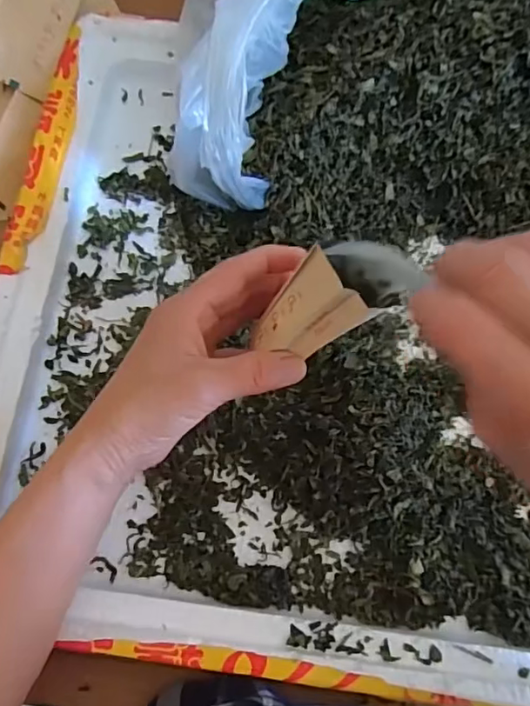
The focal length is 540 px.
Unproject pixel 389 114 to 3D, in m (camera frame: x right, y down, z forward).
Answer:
(0.084, -0.162, 0.388)

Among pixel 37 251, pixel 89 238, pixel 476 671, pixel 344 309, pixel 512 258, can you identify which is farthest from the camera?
pixel 89 238

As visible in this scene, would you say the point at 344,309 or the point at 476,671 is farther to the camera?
the point at 476,671

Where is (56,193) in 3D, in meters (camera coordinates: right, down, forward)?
(-0.149, -0.112, 0.382)

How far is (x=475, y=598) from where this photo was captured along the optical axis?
1.069 feet

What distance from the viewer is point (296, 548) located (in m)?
0.333

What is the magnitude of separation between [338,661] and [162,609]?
10.3 centimetres

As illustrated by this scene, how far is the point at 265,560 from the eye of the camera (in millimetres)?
329

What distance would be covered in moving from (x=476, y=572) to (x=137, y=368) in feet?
0.794

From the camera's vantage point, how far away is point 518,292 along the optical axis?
180mm

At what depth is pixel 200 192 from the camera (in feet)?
1.263

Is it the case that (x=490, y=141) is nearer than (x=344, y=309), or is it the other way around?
(x=344, y=309)

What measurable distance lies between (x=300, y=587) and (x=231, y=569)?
1.75 inches

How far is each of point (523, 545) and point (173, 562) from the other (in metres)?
0.222

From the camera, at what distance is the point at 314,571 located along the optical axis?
1.077 feet

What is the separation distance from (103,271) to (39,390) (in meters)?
0.099

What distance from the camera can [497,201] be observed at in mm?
410

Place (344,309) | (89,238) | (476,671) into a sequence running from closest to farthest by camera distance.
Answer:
(344,309)
(476,671)
(89,238)

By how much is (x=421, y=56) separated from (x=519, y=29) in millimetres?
60

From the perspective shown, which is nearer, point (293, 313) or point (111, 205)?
point (293, 313)

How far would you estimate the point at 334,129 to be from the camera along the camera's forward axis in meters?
0.385

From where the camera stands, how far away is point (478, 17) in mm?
377

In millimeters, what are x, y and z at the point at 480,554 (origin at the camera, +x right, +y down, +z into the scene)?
(134, 127, 333)
